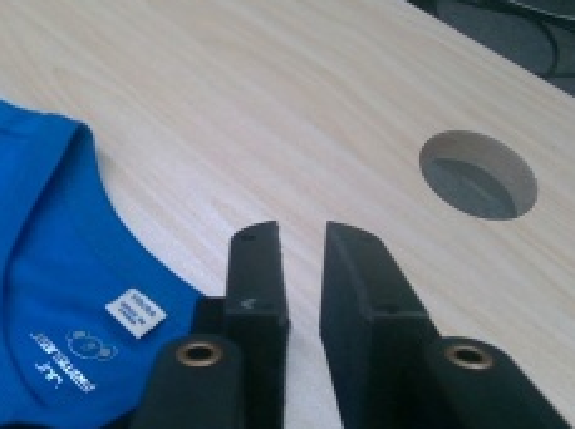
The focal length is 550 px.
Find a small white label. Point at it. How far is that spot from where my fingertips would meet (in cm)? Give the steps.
Where the fingertips would meet: at (288, 257), depth ≈ 11.2 cm
Small white label: at (136, 312), depth ≈ 16.9 cm
Ahead = object depth - fingertip depth = 16.9 - 11.2 = 5.7 cm
Right of the fingertips ≈ -4.2 cm
Down from the fingertips ≈ 2.0 cm
Distance = √(ahead² + right² + down²) = √(5.7² + (-4.2)² + 2.0²) = 7.4 cm
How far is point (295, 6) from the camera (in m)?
0.29
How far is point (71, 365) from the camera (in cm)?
15.8
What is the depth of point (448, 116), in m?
0.25
